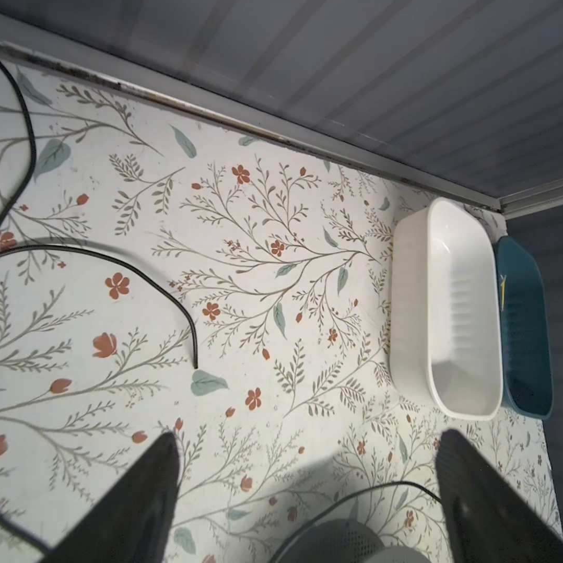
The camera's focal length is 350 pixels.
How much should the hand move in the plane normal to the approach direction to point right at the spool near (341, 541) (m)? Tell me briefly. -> Go 0.033 m right and 0.292 m down.
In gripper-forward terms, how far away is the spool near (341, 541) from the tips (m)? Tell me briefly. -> The spool near (341, 541) is 0.121 m ahead.
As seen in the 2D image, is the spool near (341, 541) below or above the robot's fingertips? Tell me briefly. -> The spool near (341, 541) appears below the robot's fingertips in the 2D image.
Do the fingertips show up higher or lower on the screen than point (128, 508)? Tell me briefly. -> The fingertips are higher in the frame.
